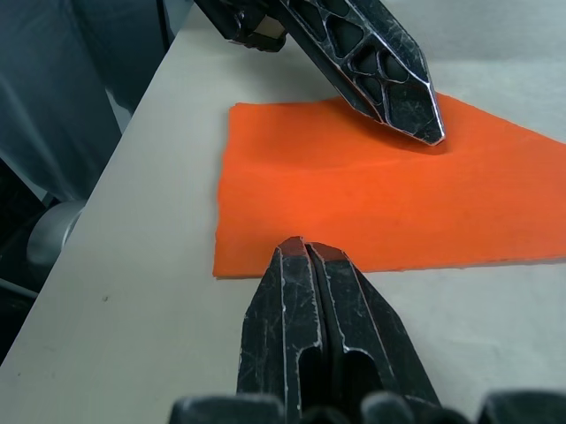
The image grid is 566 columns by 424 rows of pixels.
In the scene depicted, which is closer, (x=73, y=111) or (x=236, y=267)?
(x=236, y=267)

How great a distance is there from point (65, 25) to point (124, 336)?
45.4cm

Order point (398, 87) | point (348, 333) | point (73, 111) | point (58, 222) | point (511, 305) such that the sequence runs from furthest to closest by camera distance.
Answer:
point (73, 111), point (58, 222), point (398, 87), point (511, 305), point (348, 333)

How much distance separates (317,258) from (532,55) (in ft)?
0.413

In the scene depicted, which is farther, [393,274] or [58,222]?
[58,222]

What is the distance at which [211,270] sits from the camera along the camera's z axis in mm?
106

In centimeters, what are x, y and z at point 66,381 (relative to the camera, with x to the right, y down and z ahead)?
(-6.1, 4.8, 9.7)

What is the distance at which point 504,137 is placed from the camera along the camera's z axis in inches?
4.59

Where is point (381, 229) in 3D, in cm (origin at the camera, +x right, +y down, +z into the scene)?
(3.0, 0.6, 10.7)

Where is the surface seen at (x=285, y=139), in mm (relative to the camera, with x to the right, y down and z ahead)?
(0, -27, 131)

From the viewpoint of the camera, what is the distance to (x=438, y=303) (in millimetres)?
91

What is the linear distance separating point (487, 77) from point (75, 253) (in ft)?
0.540

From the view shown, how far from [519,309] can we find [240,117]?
0.112m

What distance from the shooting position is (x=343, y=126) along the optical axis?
5.12 inches

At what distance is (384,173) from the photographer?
0.385 ft

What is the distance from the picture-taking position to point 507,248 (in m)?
0.097

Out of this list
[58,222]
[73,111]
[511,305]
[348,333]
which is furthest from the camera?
[73,111]

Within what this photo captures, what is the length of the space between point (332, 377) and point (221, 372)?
0.043 m

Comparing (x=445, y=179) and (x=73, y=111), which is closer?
(x=445, y=179)

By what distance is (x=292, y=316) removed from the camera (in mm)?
63

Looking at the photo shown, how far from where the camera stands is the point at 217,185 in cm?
12.2

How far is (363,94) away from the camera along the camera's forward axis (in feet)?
0.369

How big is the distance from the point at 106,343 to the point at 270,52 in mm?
130
